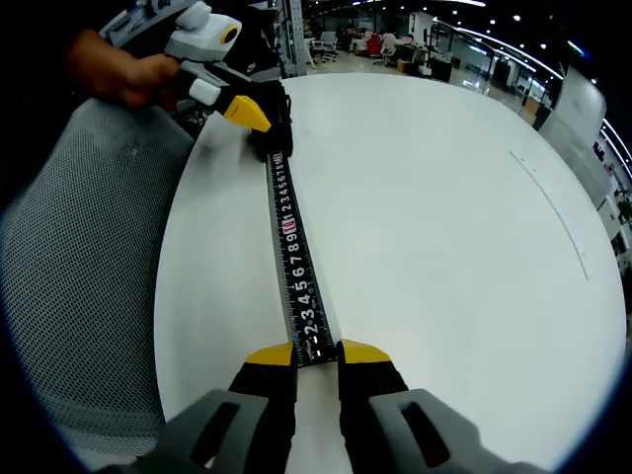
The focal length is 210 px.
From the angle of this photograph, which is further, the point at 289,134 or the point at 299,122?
the point at 299,122

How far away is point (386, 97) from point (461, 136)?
178mm

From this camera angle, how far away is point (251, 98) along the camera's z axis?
18.5 cm

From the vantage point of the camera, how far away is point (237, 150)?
0.250 metres

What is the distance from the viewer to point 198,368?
11.8 centimetres

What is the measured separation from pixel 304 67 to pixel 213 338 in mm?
1116

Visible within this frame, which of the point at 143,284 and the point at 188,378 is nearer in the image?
the point at 188,378

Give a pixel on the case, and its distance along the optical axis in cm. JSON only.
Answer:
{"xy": [276, 133], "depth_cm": 20.0}

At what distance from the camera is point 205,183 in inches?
8.64

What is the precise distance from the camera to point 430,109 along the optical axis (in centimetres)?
32.2

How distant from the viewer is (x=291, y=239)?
15.8 cm

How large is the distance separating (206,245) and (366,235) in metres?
0.144

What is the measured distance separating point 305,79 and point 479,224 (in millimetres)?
533

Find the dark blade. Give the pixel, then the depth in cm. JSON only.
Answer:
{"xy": [294, 254], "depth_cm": 15.0}

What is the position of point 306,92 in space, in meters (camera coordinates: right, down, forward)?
(-0.029, -0.327, 0.362)

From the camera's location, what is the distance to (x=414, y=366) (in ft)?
0.379

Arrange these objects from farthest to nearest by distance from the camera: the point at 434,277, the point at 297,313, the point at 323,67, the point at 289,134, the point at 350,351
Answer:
the point at 323,67 > the point at 289,134 > the point at 434,277 > the point at 297,313 > the point at 350,351

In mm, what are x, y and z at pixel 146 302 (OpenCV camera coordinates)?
(-175, 59, 151)

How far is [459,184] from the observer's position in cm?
20.2
